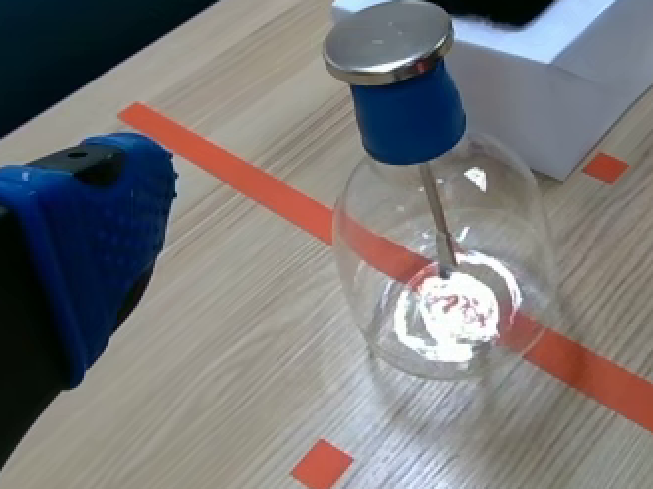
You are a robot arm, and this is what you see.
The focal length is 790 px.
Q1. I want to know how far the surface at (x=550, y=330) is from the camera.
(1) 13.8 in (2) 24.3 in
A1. 1

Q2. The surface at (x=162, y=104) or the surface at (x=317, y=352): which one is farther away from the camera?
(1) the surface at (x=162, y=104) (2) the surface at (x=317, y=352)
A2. 1

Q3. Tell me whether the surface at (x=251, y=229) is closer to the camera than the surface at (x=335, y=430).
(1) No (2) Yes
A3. 1

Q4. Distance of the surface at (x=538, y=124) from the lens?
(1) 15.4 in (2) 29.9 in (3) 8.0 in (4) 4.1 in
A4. 1

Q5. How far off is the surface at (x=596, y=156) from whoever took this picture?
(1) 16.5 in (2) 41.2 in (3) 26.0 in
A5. 1

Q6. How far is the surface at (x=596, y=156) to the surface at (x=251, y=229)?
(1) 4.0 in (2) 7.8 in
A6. 2

